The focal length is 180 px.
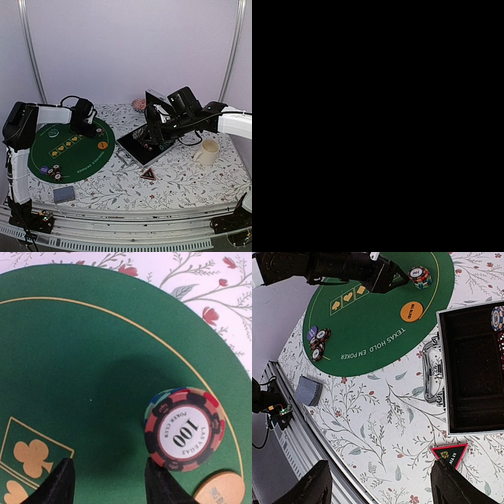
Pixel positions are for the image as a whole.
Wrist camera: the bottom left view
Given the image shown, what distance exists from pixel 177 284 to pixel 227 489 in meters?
0.165

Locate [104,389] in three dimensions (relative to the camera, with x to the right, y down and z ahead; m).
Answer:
(-0.014, 0.008, 0.115)

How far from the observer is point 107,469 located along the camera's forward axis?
11.0cm

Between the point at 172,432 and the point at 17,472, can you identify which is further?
the point at 17,472

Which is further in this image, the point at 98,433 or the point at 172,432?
the point at 98,433

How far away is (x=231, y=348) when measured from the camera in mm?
123

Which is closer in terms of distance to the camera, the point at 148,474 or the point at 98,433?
the point at 148,474

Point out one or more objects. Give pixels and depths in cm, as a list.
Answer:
- green round mat (47, 356): 11.7 cm
- orange button (221, 489): 10.6 cm

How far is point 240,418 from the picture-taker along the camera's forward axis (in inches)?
4.55

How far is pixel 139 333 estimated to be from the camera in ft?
0.393

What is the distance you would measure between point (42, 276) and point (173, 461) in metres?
0.164

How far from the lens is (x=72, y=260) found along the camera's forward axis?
12.8 cm

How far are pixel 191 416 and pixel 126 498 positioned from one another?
0.259 ft

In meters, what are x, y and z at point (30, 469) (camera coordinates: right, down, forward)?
(-0.070, 0.069, 0.108)

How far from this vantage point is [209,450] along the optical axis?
77 millimetres

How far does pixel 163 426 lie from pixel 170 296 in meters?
0.096

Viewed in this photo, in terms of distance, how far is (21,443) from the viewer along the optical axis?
0.110 metres

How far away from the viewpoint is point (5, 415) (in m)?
0.112
